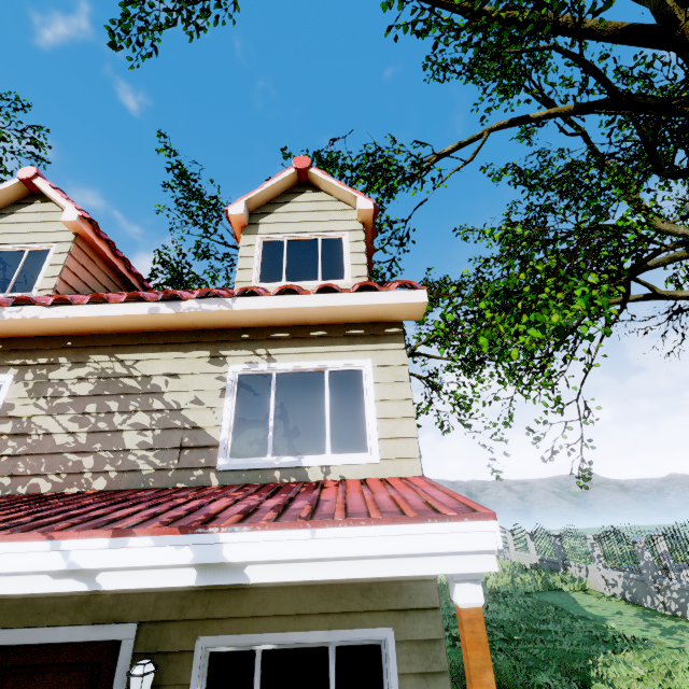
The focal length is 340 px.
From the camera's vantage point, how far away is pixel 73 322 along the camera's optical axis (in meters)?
4.80

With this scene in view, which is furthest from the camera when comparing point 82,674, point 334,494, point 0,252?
point 0,252

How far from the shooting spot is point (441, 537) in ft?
6.91

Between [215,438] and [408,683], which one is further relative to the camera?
[215,438]

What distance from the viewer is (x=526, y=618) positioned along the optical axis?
1220 cm

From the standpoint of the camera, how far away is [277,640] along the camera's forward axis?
3479mm

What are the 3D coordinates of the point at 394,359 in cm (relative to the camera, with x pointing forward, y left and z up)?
(486, -71, -21)

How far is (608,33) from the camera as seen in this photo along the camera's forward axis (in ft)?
25.6

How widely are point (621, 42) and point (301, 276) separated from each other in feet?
30.4

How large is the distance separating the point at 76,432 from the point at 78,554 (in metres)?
3.01

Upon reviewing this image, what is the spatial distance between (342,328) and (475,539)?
341 centimetres

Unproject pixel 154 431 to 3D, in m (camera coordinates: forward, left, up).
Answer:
(4.46, 2.46, -1.12)

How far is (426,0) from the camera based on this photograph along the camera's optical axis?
345 inches

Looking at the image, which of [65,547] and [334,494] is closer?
[65,547]

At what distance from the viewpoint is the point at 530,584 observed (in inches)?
666

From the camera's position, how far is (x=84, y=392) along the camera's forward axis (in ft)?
15.4

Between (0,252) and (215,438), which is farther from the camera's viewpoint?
(0,252)

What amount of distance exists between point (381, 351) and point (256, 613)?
3.34 meters

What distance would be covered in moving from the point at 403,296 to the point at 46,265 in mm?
5852

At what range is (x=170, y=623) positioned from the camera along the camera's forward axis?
11.7 ft

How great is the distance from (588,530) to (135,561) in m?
85.2

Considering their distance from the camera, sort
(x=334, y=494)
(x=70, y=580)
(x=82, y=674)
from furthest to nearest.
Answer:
(x=82, y=674) → (x=334, y=494) → (x=70, y=580)

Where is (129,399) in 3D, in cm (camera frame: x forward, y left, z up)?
(464, 290, -75)
